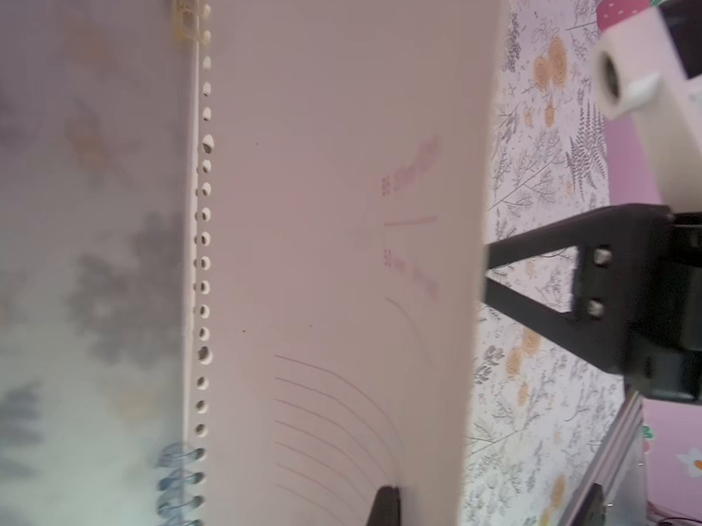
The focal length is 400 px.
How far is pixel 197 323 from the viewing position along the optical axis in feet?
0.602

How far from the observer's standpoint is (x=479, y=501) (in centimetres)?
31.9

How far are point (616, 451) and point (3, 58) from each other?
2.295 ft

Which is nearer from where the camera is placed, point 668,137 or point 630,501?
point 668,137

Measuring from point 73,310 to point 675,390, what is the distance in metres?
0.223

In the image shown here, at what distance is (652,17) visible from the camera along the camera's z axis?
128 mm

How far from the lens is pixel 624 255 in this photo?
0.463 feet

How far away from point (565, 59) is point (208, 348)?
416mm

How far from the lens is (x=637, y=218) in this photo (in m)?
0.139

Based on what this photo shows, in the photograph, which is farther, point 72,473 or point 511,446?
point 511,446

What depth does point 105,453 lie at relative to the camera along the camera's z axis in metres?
0.166

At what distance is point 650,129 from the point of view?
0.478 ft

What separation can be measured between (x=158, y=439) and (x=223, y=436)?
0.081 feet

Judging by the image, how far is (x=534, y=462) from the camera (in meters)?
0.375

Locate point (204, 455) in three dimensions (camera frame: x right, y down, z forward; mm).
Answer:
(-64, 81, 187)

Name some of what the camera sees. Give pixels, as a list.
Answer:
- cream cover [347, 154]

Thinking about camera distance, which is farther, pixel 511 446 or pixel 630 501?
pixel 630 501

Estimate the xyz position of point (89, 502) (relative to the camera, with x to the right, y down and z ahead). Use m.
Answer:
(-0.097, 0.085, 0.164)
